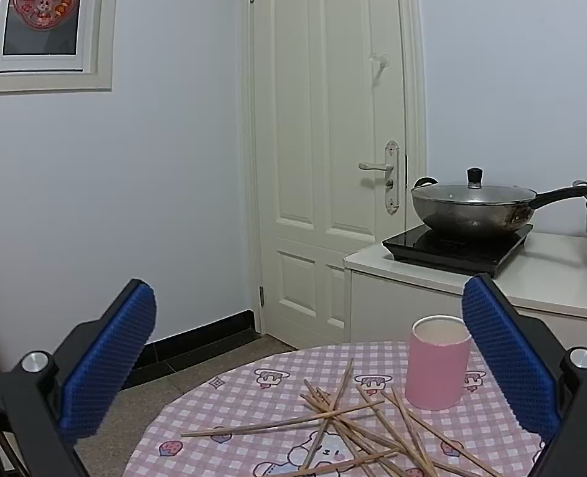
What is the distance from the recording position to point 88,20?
1307 millimetres

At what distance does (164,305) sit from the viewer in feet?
5.75

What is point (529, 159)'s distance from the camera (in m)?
0.94

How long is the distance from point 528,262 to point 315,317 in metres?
1.12

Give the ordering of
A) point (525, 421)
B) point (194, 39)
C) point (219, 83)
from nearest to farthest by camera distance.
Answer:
point (525, 421) → point (194, 39) → point (219, 83)

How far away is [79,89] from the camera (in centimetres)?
130.3

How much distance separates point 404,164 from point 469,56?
423 millimetres

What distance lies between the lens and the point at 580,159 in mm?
826

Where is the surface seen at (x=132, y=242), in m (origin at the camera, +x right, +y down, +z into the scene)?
(-0.705, 0.037, 1.598)

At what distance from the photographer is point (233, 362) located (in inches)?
70.52

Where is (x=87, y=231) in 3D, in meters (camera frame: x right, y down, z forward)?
(-0.857, 0.003, 1.446)

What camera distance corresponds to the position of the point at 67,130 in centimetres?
130.9

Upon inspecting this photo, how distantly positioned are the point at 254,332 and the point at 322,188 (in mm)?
951

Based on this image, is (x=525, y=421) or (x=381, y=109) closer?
(x=525, y=421)

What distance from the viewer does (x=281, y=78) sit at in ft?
5.25

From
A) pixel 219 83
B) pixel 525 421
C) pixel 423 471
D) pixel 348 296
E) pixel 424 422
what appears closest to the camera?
pixel 525 421

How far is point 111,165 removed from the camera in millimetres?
1471

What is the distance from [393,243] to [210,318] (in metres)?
1.34

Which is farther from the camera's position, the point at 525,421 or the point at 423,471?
the point at 423,471

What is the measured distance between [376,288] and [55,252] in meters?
1.27

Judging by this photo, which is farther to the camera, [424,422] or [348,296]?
[348,296]

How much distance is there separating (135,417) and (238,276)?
0.94 m

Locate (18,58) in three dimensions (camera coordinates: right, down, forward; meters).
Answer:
(-1.150, -0.669, 1.155)
